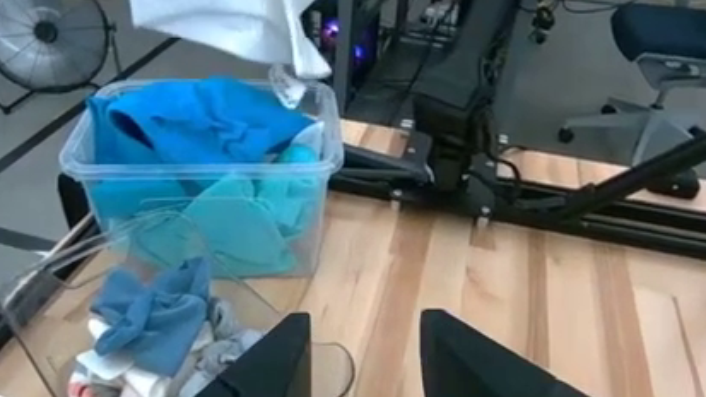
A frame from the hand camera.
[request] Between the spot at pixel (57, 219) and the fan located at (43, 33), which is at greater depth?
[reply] The fan located at (43, 33).
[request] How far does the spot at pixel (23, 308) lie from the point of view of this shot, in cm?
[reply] Roughly 50.2 cm.
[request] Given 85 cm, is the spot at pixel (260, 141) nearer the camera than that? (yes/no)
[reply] Yes.
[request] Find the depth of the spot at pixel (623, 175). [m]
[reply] Roughly 0.655 m.
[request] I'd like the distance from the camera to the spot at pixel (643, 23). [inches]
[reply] Roughly 94.1 in.
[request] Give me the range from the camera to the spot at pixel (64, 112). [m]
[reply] Roughly 2.469 m.
